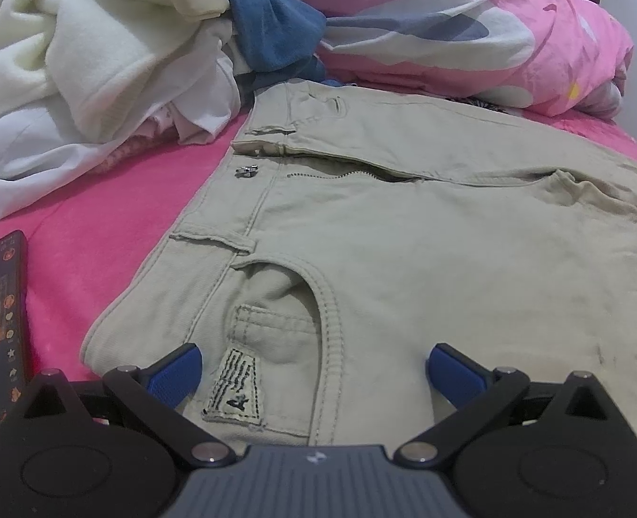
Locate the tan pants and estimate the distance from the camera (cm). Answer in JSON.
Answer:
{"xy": [407, 245], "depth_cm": 19.7}

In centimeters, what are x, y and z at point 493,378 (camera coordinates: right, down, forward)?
(5.5, 3.7, 9.7)

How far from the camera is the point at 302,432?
0.120 m

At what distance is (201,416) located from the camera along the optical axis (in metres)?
0.122

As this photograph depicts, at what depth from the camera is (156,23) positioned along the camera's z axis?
0.801 feet

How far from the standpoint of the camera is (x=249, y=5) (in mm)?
296

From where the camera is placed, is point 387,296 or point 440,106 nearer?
point 387,296

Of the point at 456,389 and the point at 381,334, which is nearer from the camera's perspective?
the point at 456,389

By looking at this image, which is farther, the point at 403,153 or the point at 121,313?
the point at 403,153

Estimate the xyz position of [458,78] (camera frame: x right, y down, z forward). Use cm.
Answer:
(21.6, -28.0, 46.6)

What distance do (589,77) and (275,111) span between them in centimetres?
73.0

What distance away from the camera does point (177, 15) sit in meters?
0.255

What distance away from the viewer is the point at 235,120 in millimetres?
366

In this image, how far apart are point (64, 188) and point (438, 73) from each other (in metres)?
0.509

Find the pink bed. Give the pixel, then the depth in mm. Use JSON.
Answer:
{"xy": [90, 207], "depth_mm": 231}

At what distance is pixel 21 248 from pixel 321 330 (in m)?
0.214

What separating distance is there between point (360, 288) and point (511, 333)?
0.266ft

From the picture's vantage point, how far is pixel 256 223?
201 millimetres

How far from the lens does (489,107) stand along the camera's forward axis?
0.498m
